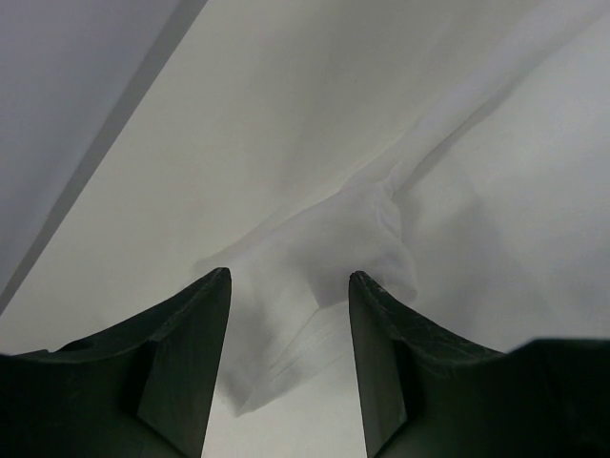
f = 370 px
spatial distance pixel (335, 155) to the white t-shirt at (324, 258): 0.048 meters
the white t-shirt at (324, 258) camera depth: 0.173 meters
pixel (350, 341) z distance from camera: 0.177 meters
viewer distance to pixel (301, 24): 0.172 meters
pixel (559, 138) depth from viewpoint: 0.127 meters
dist pixel (48, 227) to pixel (559, 138): 0.377 meters
distance pixel (350, 341) to pixel (417, 61): 0.125 meters
nearer to lens (pixel (301, 321) / pixel (48, 227)): Pixel (301, 321)
